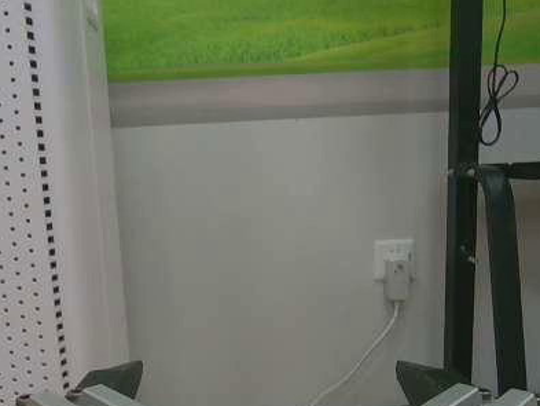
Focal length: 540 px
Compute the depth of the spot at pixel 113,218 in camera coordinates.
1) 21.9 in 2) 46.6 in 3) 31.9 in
3)
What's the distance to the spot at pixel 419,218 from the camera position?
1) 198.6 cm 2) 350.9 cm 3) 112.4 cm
3)
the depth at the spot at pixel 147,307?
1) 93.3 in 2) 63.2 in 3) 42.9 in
3)
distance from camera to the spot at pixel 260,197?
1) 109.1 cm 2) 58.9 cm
1)
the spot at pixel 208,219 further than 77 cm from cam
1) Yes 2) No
1)
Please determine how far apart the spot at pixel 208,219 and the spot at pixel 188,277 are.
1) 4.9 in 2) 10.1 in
1)
